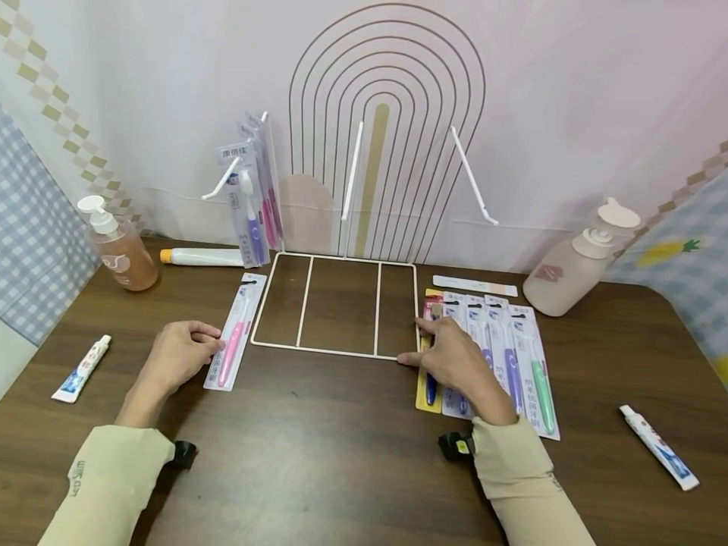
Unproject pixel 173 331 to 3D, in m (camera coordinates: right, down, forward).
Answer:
(-0.246, 0.084, 0.443)

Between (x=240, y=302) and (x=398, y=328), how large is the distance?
0.260 m

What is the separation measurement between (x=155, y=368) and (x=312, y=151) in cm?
37.8

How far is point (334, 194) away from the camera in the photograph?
575 millimetres

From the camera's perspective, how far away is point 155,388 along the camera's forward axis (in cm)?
38.5

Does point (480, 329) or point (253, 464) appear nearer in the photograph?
point (253, 464)

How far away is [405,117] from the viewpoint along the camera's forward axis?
1.552 feet

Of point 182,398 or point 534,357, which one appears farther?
point 534,357

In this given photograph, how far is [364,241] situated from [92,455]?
1.631 feet

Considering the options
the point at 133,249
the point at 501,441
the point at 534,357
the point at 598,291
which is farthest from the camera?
the point at 598,291

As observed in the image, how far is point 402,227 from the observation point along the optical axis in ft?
2.048

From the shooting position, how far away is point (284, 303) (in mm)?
593

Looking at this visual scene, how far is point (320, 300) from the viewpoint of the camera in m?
0.607

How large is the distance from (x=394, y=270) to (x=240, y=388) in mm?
344

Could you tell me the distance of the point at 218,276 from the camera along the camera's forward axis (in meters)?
0.612

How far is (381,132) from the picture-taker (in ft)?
1.612

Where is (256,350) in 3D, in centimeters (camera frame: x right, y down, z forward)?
(-16.2, 13.0, 53.0)

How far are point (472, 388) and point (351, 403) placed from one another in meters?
0.164

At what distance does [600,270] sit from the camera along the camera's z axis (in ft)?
1.847

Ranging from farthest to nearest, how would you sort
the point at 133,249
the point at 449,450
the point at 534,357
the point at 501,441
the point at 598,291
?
the point at 598,291 > the point at 534,357 > the point at 133,249 > the point at 449,450 > the point at 501,441

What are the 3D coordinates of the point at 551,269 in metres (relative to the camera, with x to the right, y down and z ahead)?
(0.283, -0.006, 0.590)

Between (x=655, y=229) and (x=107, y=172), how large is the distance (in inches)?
33.24
